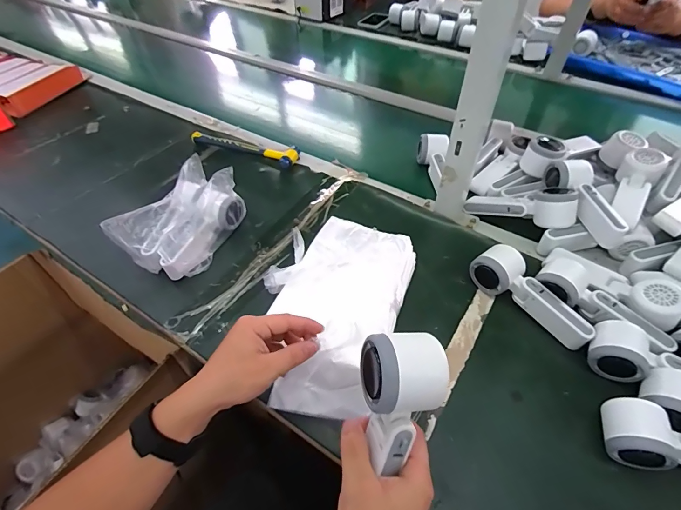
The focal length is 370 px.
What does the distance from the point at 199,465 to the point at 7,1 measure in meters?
2.168

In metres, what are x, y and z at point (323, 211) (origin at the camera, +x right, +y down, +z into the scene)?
(-0.031, -0.078, 0.654)

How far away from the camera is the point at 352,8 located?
1416 millimetres

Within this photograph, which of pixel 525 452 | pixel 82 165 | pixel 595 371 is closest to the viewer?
pixel 525 452

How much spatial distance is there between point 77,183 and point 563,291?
2.849ft

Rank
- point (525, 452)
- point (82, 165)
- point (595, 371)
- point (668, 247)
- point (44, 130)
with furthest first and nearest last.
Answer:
point (44, 130), point (82, 165), point (668, 247), point (595, 371), point (525, 452)

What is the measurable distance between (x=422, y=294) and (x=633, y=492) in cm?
30.6

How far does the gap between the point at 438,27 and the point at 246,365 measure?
123.3cm

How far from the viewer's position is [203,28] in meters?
1.671

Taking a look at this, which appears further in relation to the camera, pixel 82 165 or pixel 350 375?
pixel 82 165

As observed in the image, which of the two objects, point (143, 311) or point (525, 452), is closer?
point (525, 452)

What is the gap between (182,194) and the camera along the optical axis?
0.605 meters

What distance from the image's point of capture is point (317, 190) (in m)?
0.700

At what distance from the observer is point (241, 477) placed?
0.647m

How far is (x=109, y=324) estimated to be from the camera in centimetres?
86.3

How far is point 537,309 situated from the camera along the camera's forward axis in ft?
1.619

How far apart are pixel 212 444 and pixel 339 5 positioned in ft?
4.733

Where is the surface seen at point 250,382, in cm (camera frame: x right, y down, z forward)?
(-8.5, 11.9, 34.8)

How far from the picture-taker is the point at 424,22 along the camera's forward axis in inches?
47.00

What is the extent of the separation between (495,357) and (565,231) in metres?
0.233

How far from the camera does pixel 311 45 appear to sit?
4.689ft

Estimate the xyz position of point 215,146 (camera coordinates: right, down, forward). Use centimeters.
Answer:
(-26.8, -23.4, 79.8)

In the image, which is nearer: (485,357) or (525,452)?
(525,452)
